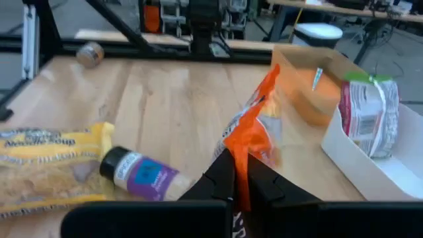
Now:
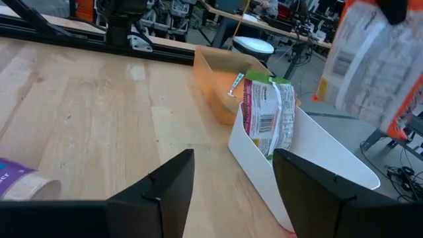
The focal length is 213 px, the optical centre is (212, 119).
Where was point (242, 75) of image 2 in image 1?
[321, 70]
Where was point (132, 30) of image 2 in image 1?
[212, 38]
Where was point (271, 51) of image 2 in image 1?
[340, 35]
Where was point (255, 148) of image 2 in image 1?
[358, 150]
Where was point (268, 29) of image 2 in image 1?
[334, 11]
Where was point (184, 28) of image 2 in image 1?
[242, 23]
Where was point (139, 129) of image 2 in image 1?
hidden
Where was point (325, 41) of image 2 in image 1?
[412, 13]
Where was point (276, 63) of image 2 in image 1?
[345, 47]
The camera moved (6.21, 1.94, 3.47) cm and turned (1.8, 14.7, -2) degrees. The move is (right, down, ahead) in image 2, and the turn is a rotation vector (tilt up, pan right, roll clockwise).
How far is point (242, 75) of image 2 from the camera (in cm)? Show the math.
In image 1: (321, 70)
Lens distortion: small
Without the rotation = (321, 70) rotated by (-1.8, -14.7, 2) degrees = (260, 84)
Shift in x = 260 - 242 = 18 px
Pixels from centre = 260 - 212 = 48 px
Depth = (focal length * move right - pixels from centre * move ahead) / shift = (213 * 6.21 - 48 * 3.47) / 18 = (1322.73 - 166.56) / 18 = 1156.17 / 18 = 64.2 cm
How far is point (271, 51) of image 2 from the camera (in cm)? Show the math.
In image 1: (340, 35)
Lens distortion: small
Without the rotation = (340, 35) rotated by (-1.8, -14.7, 2) degrees = (276, 54)
Shift in x = 276 - 271 = 5 px, too small to triangulate
Depth: about 211.5 cm
